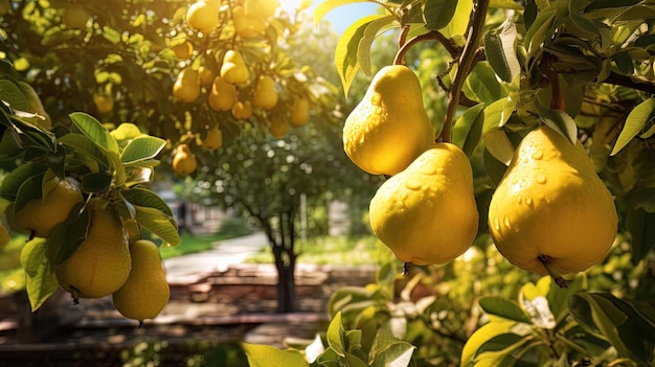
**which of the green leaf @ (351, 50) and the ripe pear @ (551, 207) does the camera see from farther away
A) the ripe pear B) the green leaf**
B)

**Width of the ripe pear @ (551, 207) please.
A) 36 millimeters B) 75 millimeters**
B)

